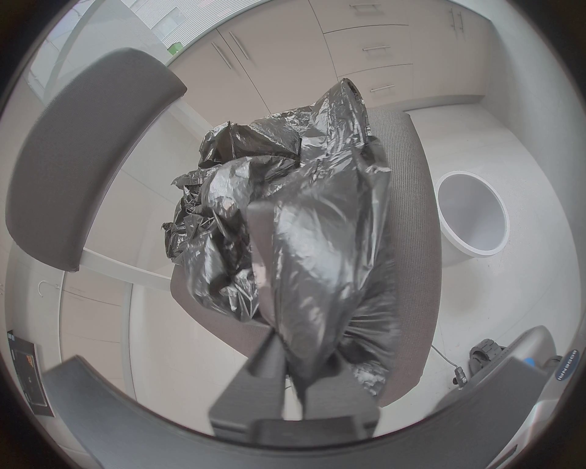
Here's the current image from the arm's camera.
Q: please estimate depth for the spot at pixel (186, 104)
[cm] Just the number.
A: 53.6
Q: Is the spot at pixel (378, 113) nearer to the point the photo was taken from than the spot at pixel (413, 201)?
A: no
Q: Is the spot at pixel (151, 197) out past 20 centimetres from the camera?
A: yes
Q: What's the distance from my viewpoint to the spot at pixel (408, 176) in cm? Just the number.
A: 14.4
